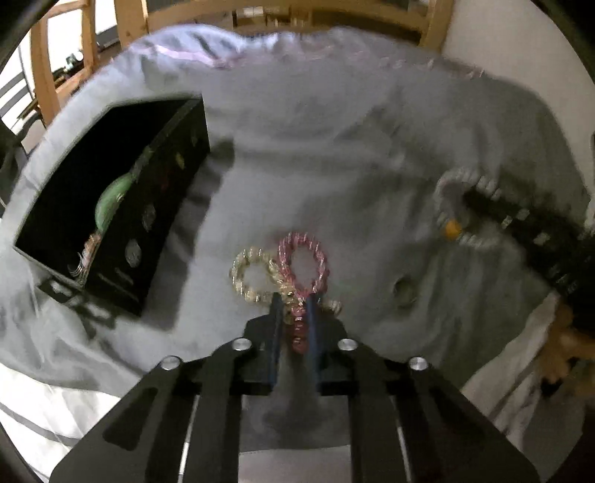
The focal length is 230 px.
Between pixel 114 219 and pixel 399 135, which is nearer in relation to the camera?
pixel 114 219

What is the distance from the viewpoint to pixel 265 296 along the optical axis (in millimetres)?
135

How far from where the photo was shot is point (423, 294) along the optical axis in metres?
0.14

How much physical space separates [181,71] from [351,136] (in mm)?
282

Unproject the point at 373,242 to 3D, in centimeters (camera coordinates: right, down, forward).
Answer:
(5.4, -0.4, 15.4)

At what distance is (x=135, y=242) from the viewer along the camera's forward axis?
116mm

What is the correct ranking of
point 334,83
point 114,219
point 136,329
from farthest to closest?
point 334,83
point 136,329
point 114,219

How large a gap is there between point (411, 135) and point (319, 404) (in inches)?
9.62

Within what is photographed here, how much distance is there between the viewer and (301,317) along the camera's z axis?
0.12 metres

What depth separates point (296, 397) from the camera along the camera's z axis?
0.11 metres

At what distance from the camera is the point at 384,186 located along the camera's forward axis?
6.84 inches

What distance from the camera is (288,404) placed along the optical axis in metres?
0.10

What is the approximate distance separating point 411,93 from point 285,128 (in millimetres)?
240

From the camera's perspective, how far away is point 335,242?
0.15m

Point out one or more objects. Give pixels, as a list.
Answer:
- pink bracelet (303, 260)
- tangled clear bracelet (253, 275)

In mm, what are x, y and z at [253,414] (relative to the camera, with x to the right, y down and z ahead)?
(-23, 90, 98)

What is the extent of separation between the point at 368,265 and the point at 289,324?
0.212 ft

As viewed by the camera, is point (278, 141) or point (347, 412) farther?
point (278, 141)
